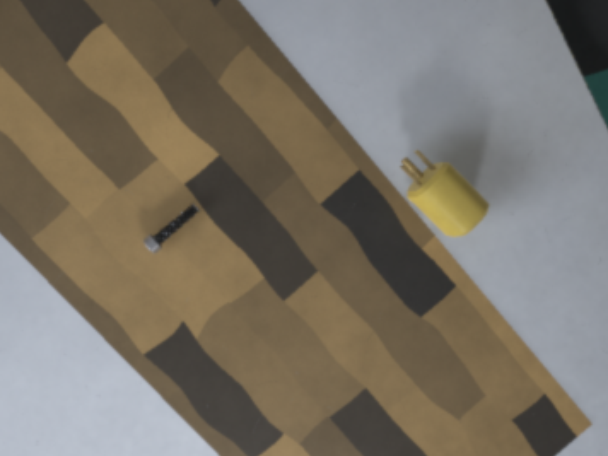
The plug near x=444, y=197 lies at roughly 39.3 cm from the camera.
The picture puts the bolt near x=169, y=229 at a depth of 40.0 cm.
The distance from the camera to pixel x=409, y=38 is 42.4 cm.
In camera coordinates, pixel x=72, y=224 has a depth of 40.0 cm.
